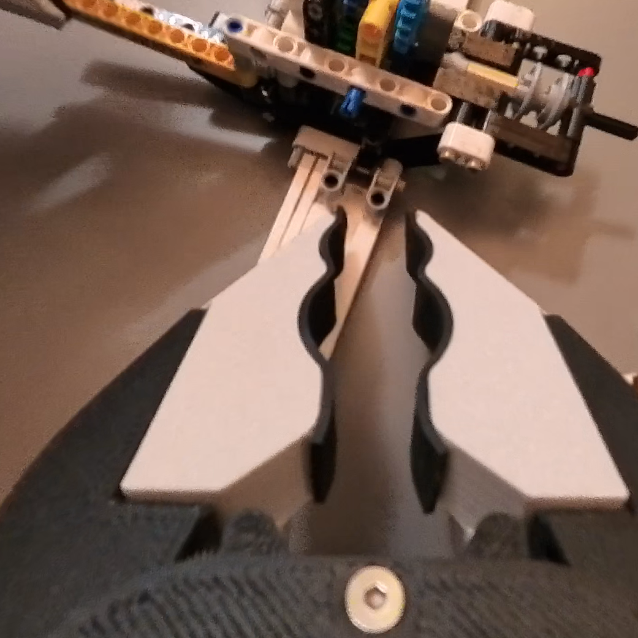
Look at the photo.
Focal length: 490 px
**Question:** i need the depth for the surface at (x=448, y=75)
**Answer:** approximately 132 mm

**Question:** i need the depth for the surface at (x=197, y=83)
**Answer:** approximately 194 mm

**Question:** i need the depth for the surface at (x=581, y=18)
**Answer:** approximately 174 mm

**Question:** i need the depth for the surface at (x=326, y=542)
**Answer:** approximately 150 mm

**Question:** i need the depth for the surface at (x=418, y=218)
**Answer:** approximately 120 mm

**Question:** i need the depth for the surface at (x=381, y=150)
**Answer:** approximately 157 mm

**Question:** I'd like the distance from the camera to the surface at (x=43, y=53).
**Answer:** approximately 209 mm

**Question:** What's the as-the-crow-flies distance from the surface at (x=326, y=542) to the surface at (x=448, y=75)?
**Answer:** approximately 139 mm

